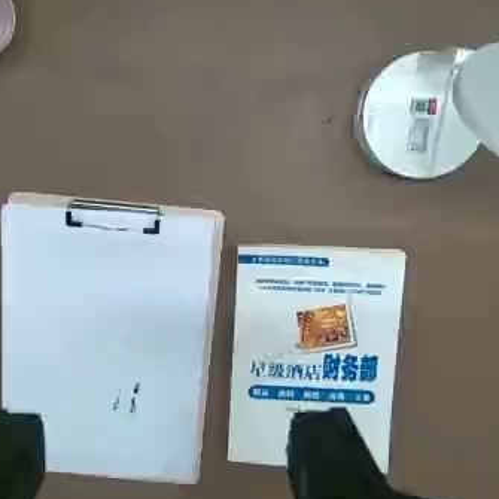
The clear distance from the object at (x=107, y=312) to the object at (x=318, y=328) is 0.018m.
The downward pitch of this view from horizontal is 79°.
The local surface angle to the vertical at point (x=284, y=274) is 89°.
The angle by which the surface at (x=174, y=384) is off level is 2°.
